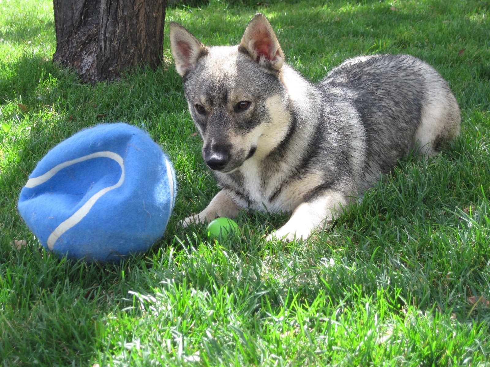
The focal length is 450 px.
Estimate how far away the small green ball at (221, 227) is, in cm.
274.6
